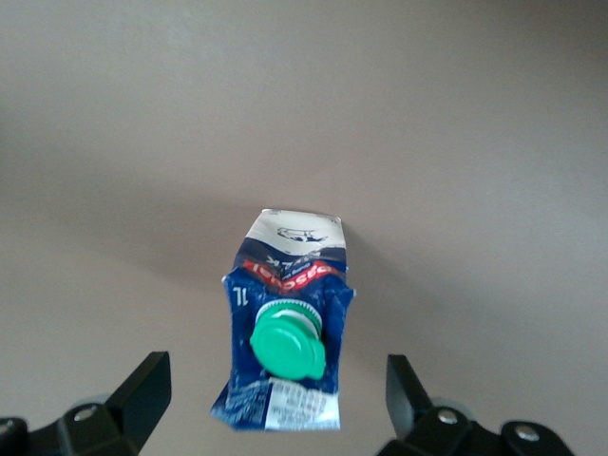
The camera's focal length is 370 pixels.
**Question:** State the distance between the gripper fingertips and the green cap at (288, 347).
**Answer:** roughly 0.007 metres

